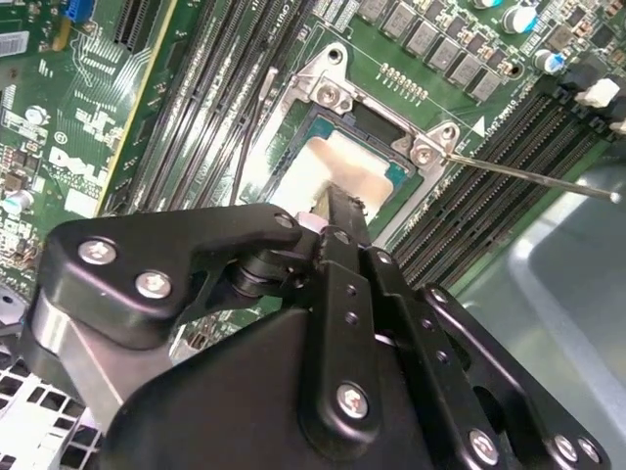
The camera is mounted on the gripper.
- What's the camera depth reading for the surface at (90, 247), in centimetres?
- Approximately 6.8 centimeters
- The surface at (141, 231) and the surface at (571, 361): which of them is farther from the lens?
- The surface at (571, 361)
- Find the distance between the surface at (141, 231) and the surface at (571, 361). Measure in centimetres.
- Approximately 15.2 centimeters
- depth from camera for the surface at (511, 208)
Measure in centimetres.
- Approximately 17.8 centimeters
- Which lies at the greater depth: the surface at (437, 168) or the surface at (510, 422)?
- The surface at (437, 168)
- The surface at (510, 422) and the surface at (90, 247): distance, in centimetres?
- Approximately 9.9 centimeters
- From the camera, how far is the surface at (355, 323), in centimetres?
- Approximately 8.2 centimeters
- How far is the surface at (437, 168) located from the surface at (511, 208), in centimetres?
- Approximately 4.1 centimeters
